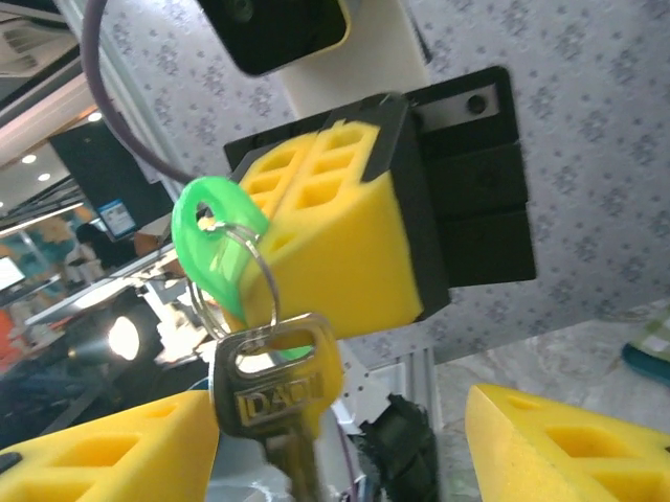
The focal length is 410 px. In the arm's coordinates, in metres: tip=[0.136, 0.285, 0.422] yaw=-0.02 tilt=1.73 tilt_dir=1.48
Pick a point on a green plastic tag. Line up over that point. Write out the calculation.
Green plastic tag: pixel (215, 235)
Where the gripper would land: (340, 406)
Gap right in the image ~ -0.004 m
Gap up in the image ~ -0.010 m (as if seen from straight overhead; perspective puts the point's pixel above the landing spot)
Image right, in the arm's axes = (cos(yaw), sin(yaw)) = (cos(-0.02), sin(-0.02)) = (1.000, -0.020)
Image up, in the arm's axes = (-sin(yaw), cos(yaw)) = (0.020, 1.000)
Move = gap right * image right + gap up * image up = -0.004 * (1.000, -0.020) + (-0.010) * (0.020, 1.000) = (-0.004, -0.010) m
Goal = tip + move = (0.136, 0.285) + (-0.004, -0.010) = (0.132, 0.275) m
Length of the move = sqrt((-0.004)**2 + (-0.010)**2) = 0.011 m
Already lined up (within 0.02 m)? 0.011 < 0.02, so yes
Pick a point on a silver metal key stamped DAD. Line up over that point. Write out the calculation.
Silver metal key stamped DAD: pixel (274, 392)
Where the gripper would land: (340, 406)
Gap right in the image ~ -0.005 m
Gap up in the image ~ -0.017 m (as if seen from straight overhead; perspective puts the point's pixel above the landing spot)
Image right, in the arm's axes = (cos(yaw), sin(yaw)) = (cos(-0.02), sin(-0.02)) = (1.000, -0.020)
Image up, in the arm's axes = (-sin(yaw), cos(yaw)) = (0.020, 1.000)
Move = gap right * image right + gap up * image up = -0.005 * (1.000, -0.020) + (-0.017) * (0.020, 1.000) = (-0.005, -0.017) m
Goal = tip + move = (0.136, 0.285) + (-0.005, -0.017) = (0.131, 0.268) m
Length of the move = sqrt((-0.005)**2 + (-0.017)**2) = 0.018 m
Already lined up (within 0.02 m)? 0.018 < 0.02, so yes
